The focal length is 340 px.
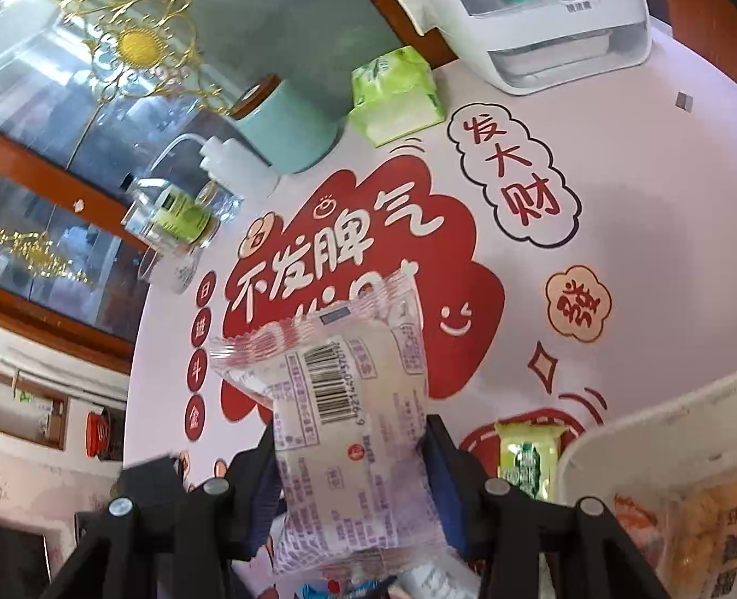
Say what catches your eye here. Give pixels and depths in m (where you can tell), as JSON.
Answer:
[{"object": "squeeze bottle", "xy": [229, 162], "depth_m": 0.433}, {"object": "white bin", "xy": [682, 407]}, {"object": "barcode", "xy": [349, 413], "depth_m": 0.108}, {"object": "teal canister", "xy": [289, 123], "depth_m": 0.390}, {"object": "water bottle", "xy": [174, 216]}, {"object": "green tissue pack", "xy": [393, 96], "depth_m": 0.321}]

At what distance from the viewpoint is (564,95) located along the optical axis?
269mm

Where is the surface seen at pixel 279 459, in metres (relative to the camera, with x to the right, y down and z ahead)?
(-0.030, 0.053, 0.101)

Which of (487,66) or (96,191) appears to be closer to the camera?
(487,66)

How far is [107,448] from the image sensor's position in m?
0.991

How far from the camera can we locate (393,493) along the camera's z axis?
10.0cm

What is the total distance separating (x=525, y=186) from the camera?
256 mm

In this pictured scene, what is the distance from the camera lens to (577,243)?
0.214 m

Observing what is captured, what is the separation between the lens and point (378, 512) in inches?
3.78

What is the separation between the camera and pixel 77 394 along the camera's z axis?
102.0 cm

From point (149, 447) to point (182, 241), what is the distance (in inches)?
14.25

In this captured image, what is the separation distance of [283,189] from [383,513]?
0.458 meters

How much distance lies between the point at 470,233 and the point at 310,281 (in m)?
0.172

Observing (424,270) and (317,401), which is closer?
(317,401)

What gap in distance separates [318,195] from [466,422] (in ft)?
1.051

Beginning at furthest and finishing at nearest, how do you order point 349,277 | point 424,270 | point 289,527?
point 349,277
point 424,270
point 289,527

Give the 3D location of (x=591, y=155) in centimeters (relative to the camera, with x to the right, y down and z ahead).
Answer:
(19.9, -13.4, 23.0)

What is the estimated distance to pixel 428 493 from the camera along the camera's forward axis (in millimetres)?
102
